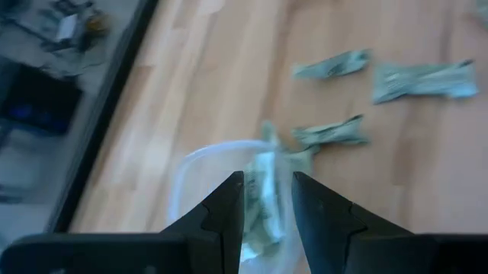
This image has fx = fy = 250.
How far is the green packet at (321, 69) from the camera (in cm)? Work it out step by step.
Real span ≈ 5.8 cm
Opposite edges: (294, 76), (370, 57)
Apparent span = sqrt((370 - 294)^2 + (76 - 57)^2) = 78 px
Depth = focal length * real span / apparent span = 250 * 5.8 / 78 = 18.6 cm
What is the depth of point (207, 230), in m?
0.06
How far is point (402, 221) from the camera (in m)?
0.15
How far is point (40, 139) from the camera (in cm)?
242.0
